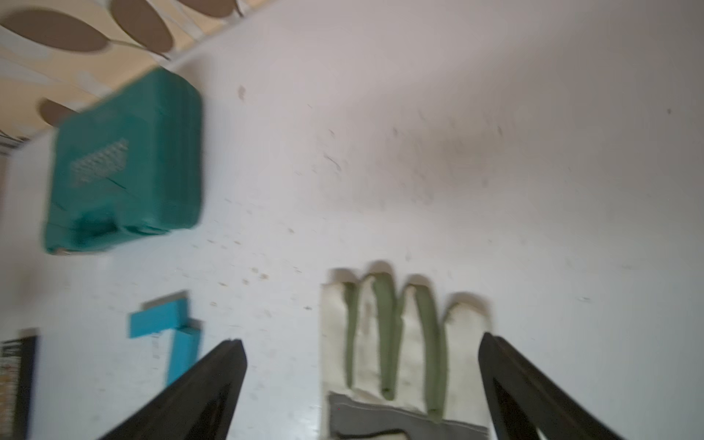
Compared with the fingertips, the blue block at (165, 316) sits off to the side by 232 mm left.
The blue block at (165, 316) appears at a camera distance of 303 mm.
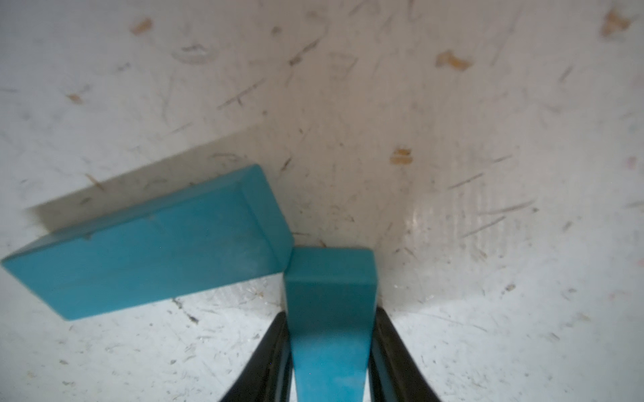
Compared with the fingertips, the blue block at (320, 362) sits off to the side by 1 mm left.
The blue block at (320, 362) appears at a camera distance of 86 mm.
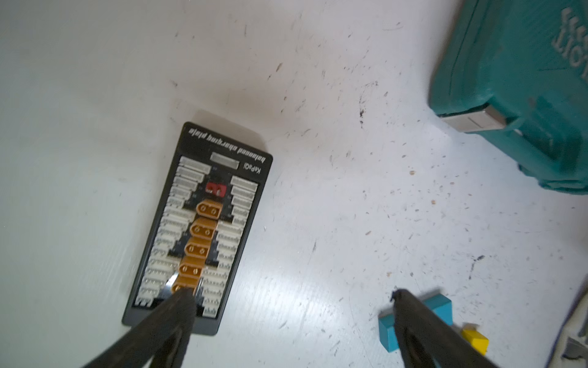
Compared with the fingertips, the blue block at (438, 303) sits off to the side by 168 mm right.
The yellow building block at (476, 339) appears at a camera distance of 260 mm.
